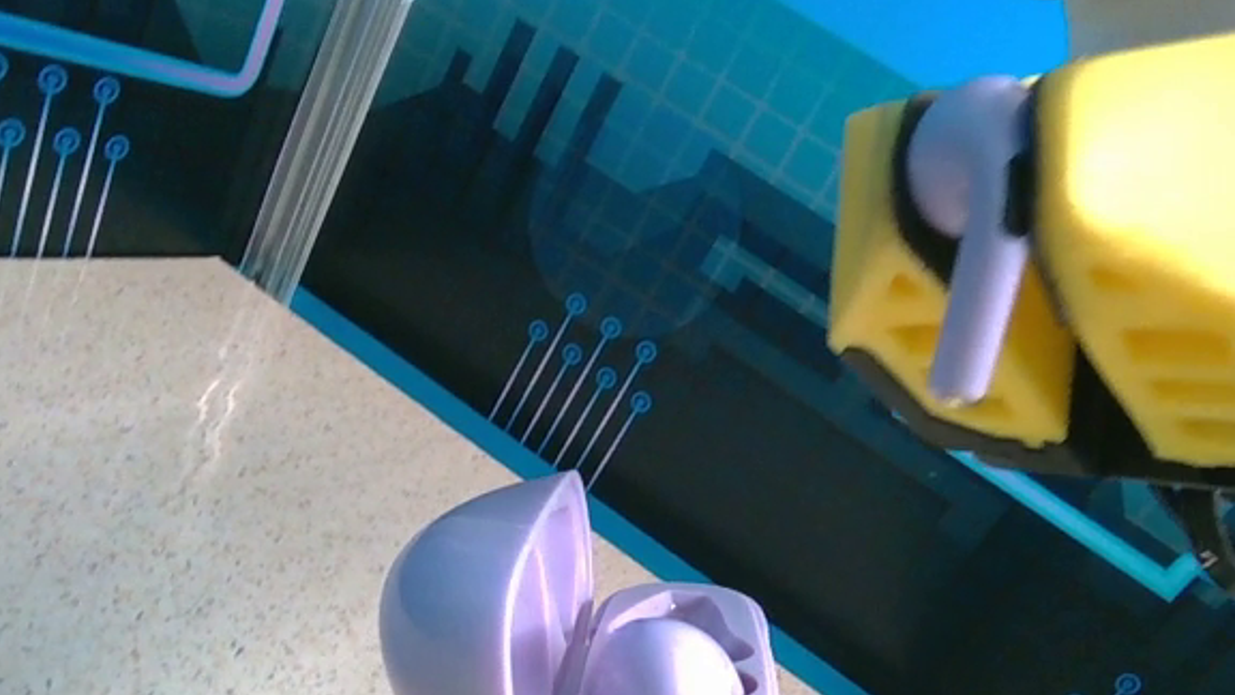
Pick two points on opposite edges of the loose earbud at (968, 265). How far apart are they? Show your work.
Physical size: about 3.2 cm
Opposite edges: (968, 82), (968, 404)
Apparent size = 404 - 82 = 322 px
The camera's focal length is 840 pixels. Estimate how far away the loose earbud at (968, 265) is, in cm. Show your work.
Depth = focal length * physical size / apparent size = 840 * 3.2 / 322 = 8.3 cm
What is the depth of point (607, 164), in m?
0.680
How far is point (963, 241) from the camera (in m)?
0.083
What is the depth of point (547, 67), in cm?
67.6
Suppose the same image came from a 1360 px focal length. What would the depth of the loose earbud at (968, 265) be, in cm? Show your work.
Depth = focal length * physical size / apparent size = 1360 * 3.2 / 322 = 13.5 cm
